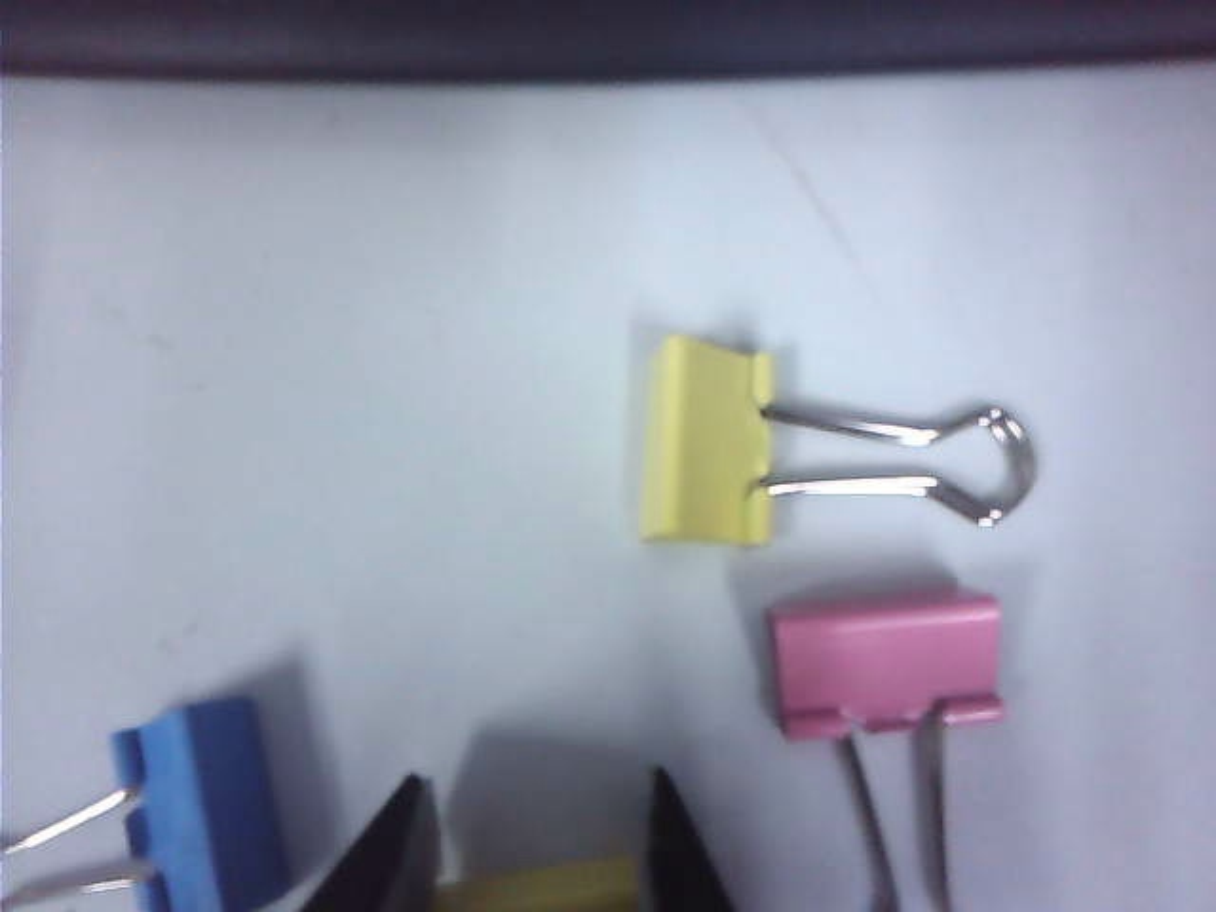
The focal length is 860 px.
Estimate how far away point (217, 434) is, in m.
0.11
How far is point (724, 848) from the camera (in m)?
0.10
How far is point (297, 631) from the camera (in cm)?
10.7
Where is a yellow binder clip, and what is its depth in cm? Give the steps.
Position in the image: (711, 483)
Opposite edges: (649, 436), (1034, 464)
Size in pixels = √((1034 - 649)² + (464 - 436)²) = 386 px
True size ≈ 4.6 cm
Depth = focal length · true size / size in pixels = 860 · 4.6 / 386 = 10.2 cm
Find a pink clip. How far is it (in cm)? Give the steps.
Position in the image: (876, 664)
Opposite edges: (777, 673), (995, 657)
Size in pixels = √((995 - 777)² + (673 - 657)²) = 219 px
True size ≈ 2.5 cm
Depth = focal length · true size / size in pixels = 860 · 2.5 / 219 = 9.8 cm
